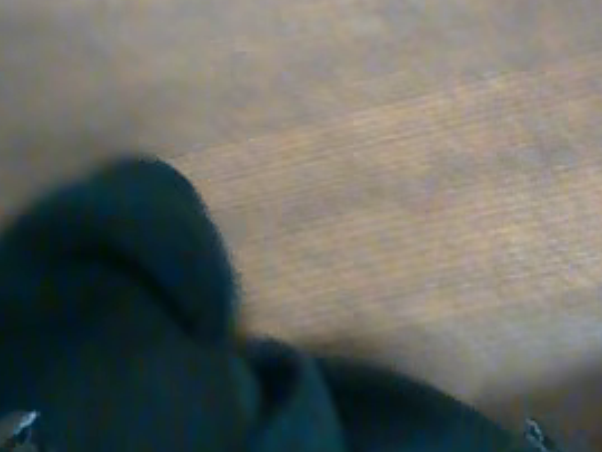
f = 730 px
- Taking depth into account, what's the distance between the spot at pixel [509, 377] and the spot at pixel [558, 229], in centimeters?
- About 4.2 cm apart.
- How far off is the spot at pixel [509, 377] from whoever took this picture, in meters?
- The spot at pixel [509, 377] sits about 0.191 m away.
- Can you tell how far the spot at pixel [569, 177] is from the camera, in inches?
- 7.9 in or so.
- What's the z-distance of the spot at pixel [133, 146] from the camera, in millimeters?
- Around 200 mm.
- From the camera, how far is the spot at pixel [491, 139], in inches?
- I'd say 8.0 in.
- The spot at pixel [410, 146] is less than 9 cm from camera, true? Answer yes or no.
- no
